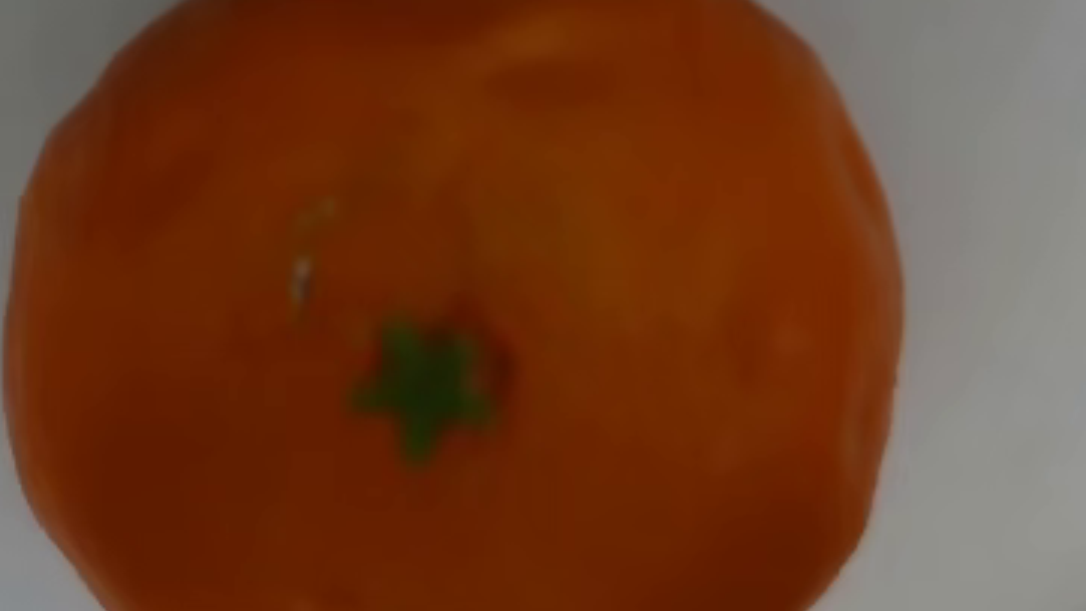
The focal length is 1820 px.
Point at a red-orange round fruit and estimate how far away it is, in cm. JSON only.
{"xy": [458, 302], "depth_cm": 14.2}
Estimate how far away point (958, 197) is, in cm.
18.6
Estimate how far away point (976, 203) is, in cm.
18.6
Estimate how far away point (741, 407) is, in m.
0.143
